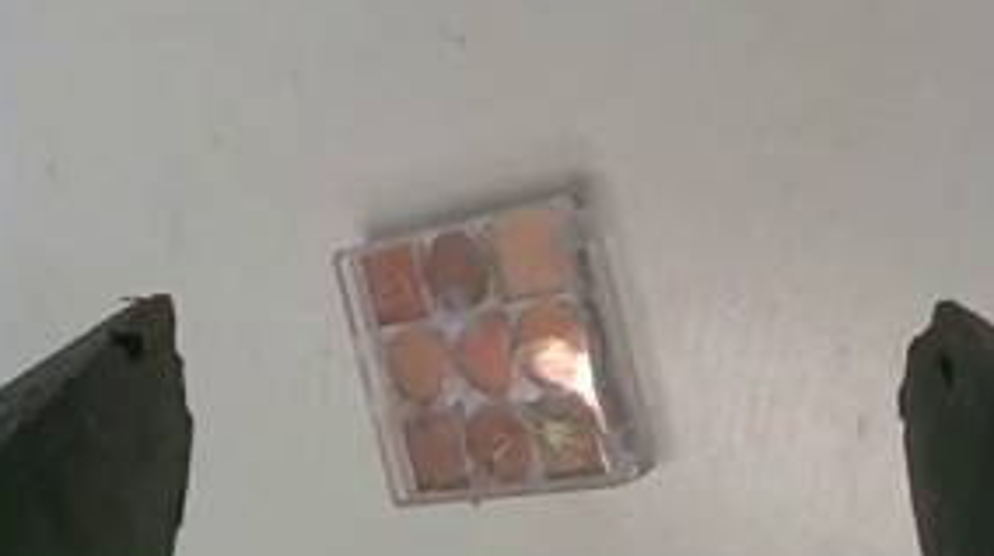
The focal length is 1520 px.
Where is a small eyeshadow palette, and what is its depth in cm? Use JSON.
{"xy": [491, 347], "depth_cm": 35.2}
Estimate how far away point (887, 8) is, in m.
0.29
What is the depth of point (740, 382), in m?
0.32
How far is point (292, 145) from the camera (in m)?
0.39
